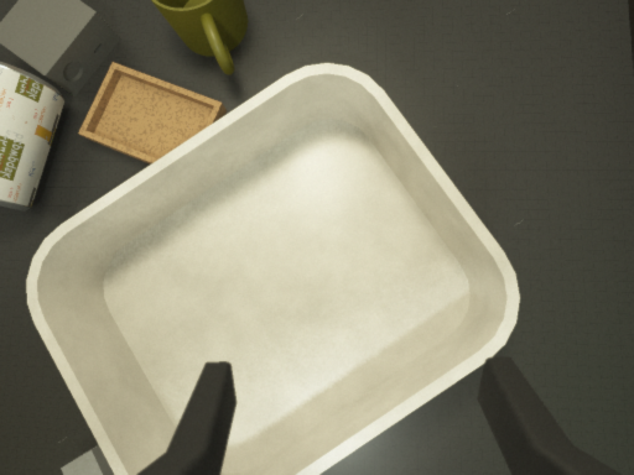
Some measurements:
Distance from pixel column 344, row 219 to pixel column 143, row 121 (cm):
20.6
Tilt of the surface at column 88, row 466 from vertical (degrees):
90
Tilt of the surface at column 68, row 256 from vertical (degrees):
0
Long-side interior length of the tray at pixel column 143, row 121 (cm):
10.1
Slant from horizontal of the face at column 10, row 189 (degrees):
75
